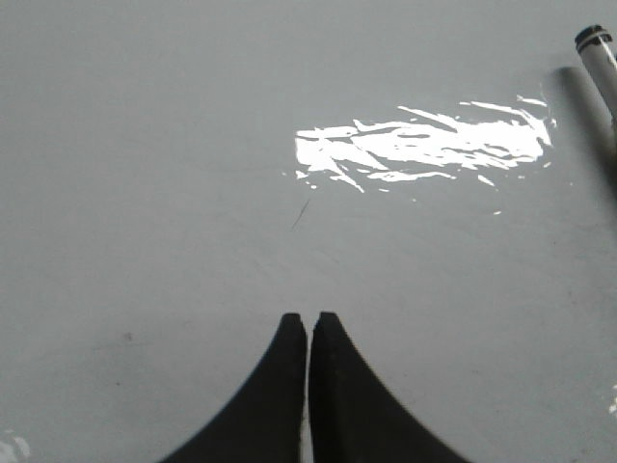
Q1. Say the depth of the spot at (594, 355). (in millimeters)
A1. Roughly 192 millimeters from the viewpoint.

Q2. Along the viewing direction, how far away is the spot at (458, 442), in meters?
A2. Depth: 0.179 meters.

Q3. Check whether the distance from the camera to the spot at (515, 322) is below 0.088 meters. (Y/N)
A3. N

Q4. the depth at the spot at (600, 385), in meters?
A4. 0.187 meters.

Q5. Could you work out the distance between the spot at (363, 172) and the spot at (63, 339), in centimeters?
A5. About 14.3 centimeters.

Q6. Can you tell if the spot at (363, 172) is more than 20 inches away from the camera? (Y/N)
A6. N

